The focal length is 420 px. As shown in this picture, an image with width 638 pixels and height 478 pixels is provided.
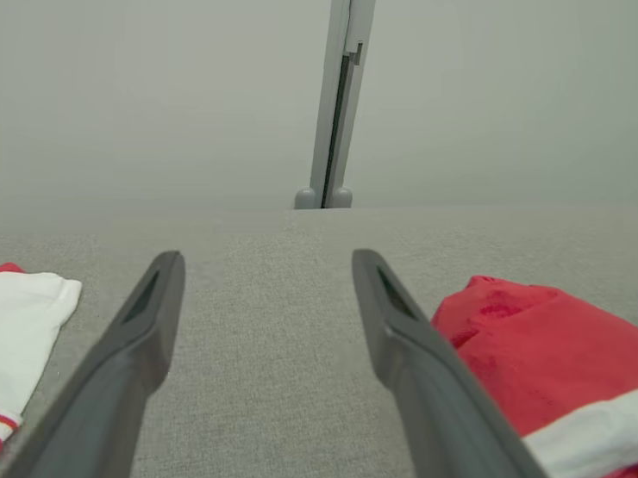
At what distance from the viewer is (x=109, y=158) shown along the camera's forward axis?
693 millimetres

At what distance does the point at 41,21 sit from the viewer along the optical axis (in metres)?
0.561

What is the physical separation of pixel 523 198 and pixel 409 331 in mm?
985

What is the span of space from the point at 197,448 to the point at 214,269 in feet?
0.538

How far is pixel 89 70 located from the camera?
2.010ft

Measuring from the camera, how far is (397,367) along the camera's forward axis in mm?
80

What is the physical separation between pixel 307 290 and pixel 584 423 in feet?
0.669

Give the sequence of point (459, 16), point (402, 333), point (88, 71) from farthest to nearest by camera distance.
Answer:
point (459, 16), point (88, 71), point (402, 333)

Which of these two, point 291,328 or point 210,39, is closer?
point 291,328

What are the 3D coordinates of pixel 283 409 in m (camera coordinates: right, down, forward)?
(-0.021, 0.100, 0.249)

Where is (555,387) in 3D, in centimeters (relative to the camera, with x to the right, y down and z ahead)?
(10.4, 6.6, 19.6)

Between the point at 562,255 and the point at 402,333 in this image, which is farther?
the point at 562,255

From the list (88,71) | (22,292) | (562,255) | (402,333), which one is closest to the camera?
(402,333)

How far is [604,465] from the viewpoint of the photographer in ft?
0.592

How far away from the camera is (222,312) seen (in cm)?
31.4

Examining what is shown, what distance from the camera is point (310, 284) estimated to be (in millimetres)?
354

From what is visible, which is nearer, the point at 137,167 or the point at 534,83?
the point at 137,167

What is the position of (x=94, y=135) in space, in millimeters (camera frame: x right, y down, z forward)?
(-372, -172, 667)

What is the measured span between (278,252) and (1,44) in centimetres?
54.5

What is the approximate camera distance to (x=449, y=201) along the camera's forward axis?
92.3 centimetres

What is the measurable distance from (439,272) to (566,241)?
0.604ft

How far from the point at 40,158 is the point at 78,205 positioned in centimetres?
10.1

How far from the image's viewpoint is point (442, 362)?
2.93 inches
